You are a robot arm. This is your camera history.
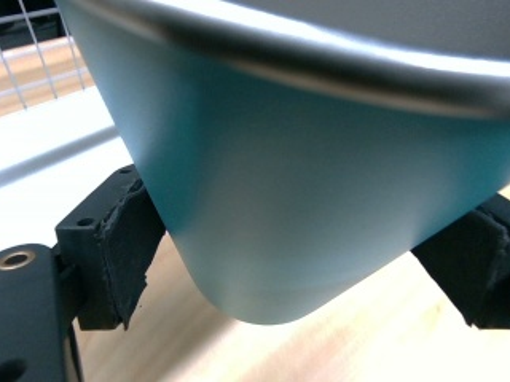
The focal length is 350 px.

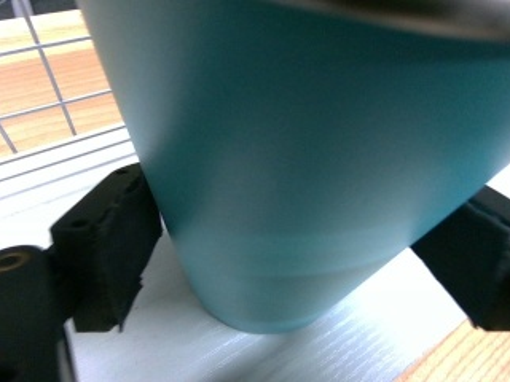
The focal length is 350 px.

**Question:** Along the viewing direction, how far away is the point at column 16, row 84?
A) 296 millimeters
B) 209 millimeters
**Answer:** B) 209 millimeters

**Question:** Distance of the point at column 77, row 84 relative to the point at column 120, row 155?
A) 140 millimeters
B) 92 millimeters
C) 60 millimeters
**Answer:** B) 92 millimeters

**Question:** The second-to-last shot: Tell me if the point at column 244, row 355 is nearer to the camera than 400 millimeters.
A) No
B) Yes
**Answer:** B) Yes

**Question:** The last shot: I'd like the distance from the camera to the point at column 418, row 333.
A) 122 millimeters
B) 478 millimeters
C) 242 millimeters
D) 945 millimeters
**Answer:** A) 122 millimeters

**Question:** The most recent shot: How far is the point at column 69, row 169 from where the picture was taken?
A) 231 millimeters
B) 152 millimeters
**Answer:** B) 152 millimeters

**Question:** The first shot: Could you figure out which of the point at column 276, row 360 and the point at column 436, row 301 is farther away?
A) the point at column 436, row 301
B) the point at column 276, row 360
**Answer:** A) the point at column 436, row 301

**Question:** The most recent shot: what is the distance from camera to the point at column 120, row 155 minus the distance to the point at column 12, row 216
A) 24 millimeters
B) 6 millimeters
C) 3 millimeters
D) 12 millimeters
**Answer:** A) 24 millimeters

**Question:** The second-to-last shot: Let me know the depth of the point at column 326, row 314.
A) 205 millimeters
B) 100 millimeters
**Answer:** A) 205 millimeters

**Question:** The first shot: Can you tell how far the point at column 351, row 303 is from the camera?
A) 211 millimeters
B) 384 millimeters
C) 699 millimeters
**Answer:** A) 211 millimeters

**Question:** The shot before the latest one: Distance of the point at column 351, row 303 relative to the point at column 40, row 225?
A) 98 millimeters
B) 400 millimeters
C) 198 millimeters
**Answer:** C) 198 millimeters

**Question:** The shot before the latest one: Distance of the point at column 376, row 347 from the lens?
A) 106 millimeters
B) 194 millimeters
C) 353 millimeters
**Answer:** B) 194 millimeters

